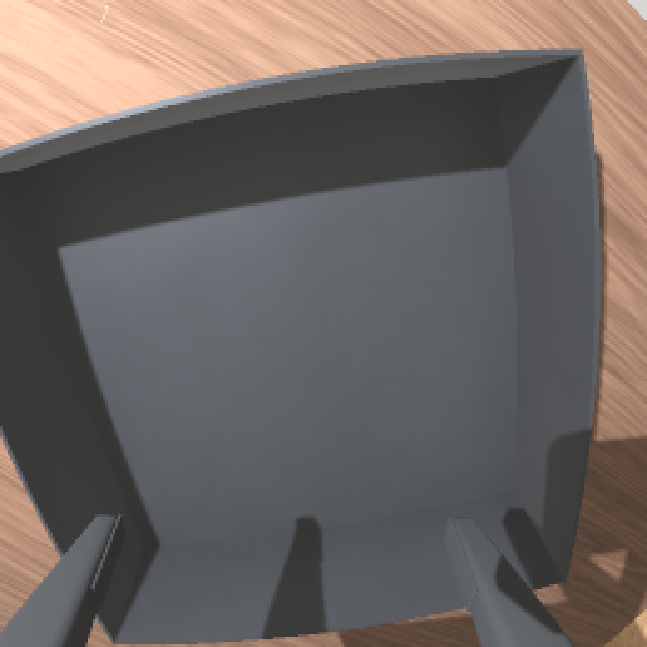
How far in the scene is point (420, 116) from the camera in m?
0.235

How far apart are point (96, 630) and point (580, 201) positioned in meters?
0.433

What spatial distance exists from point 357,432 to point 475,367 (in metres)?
0.074

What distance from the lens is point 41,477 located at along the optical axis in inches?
8.20

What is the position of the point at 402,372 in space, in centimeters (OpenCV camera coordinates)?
(4.2, 2.6, 27.8)

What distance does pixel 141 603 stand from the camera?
26.1 centimetres

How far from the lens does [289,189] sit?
24.3 centimetres

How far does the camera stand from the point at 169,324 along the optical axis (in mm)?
261

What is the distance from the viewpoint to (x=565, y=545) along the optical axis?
232 mm

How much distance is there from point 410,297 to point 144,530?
0.218 m

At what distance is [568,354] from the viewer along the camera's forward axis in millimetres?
215

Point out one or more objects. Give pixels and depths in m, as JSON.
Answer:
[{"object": "bin", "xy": [294, 334], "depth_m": 0.267}]

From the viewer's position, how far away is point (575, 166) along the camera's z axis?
0.583ft

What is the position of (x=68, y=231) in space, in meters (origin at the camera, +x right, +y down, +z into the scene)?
(-0.127, -0.047, 0.241)
